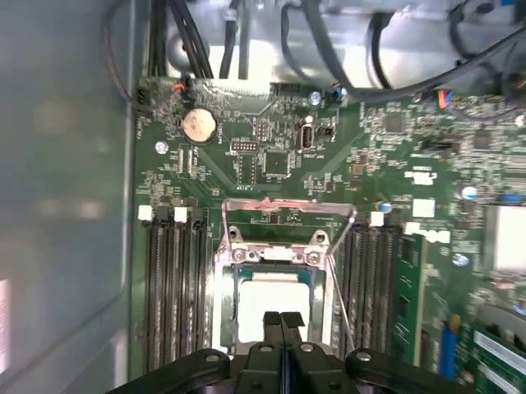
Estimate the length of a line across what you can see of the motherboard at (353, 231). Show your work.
Actual size ~ 24.4 cm
Edges: (134, 227), (519, 235)
Size in pixels = sqrt((519 - 134)**2 + (235 - 227)**2) = 385 px
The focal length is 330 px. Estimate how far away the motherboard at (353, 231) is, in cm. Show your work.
Distance from the camera = focal length * actual size / size in pixels = 330 * 24.4 / 385 = 20.9 cm
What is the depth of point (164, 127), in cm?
20.5
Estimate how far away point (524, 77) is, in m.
0.208
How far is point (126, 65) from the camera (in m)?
0.191
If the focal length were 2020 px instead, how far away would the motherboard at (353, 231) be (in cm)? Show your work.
Distance from the camera = focal length * actual size / size in pixels = 2020 * 24.4 / 385 = 128.0 cm
